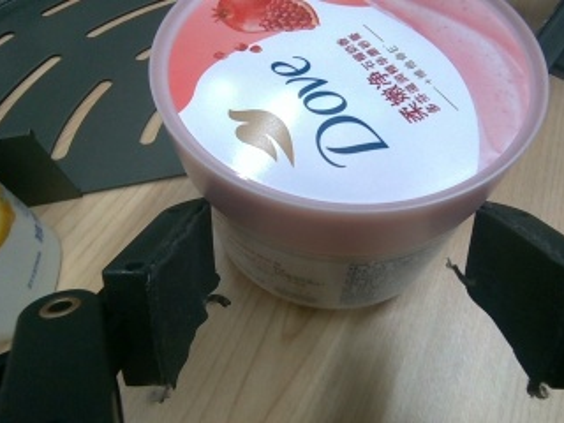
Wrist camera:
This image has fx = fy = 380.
Check whether the distance from the camera to the spot at (87,274) is below 300 millimeters. Answer in JSON.
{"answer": true}
Say the depth of the spot at (402,371). Report lengths in millimeters. Answer in JSON.
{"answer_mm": 128}
What's the camera's distance to the spot at (378,27)? Report lengths in millimeters. Answer in JSON.
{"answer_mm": 89}
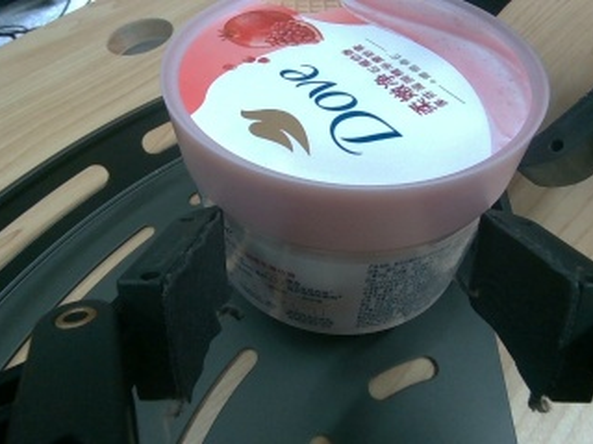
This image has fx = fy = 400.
Check whether the distance from the camera to the spot at (252,113) is below 40 millimeters. Answer in JSON.
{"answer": false}
Say the depth of the spot at (290,147). Report lengths in millimeters. Answer in JSON.
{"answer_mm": 74}
What's the camera's distance to the spot at (232,333)? Report lengths in millimeters. Answer in JSON.
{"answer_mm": 160}
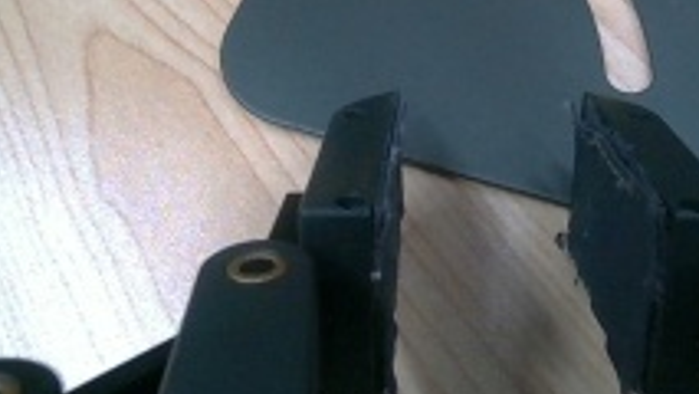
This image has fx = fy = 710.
Check whether the distance from the camera to the spot at (149,280) is below 280 millimeters. Answer in JSON.
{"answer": true}
Say the depth of the spot at (208,132). Report lengths in millimeters. Answer in JSON.
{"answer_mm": 126}
What's the camera's distance to the spot at (372,165)? Report lengths in millimeters. Answer in JSON.
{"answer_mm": 78}
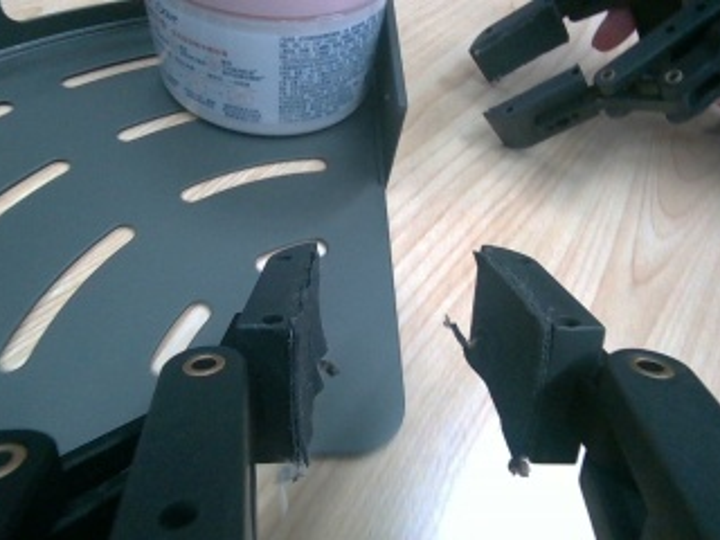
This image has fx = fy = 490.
Check whether the distance from the camera to the spot at (106,237) is below 80 millimeters. Answer in JSON.
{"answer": false}
Say the depth of the spot at (707,82). Report lengths in millimeters. Answer in JSON.
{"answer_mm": 173}
What's the camera's distance to the spot at (365,349)? Report lengths in millimeters. Answer in JSON.
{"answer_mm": 154}
